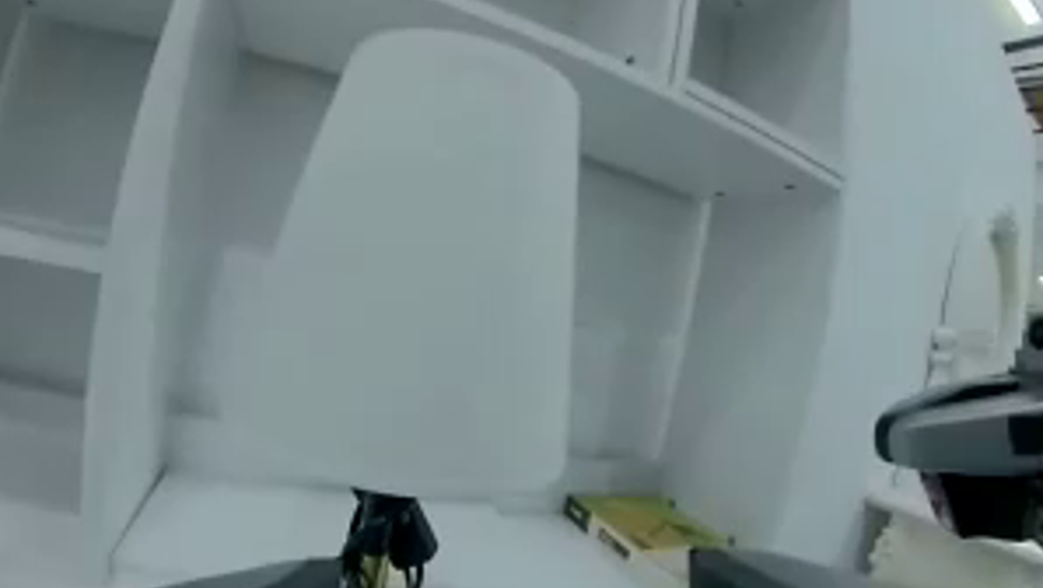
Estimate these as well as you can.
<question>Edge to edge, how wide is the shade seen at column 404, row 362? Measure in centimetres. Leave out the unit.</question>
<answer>11.5</answer>
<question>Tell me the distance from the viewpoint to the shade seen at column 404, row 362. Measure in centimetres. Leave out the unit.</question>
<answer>17.4</answer>
